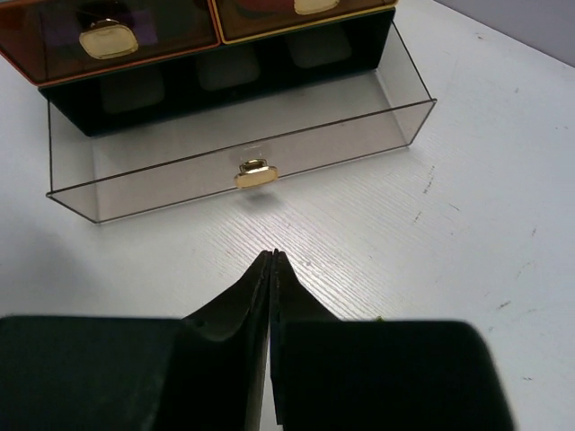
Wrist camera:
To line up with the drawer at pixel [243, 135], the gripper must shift left.
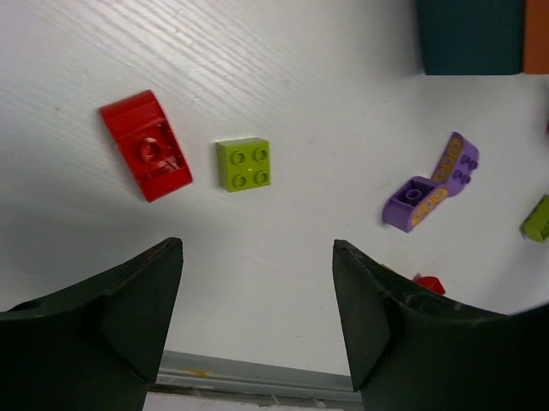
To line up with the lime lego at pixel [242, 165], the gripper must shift left.
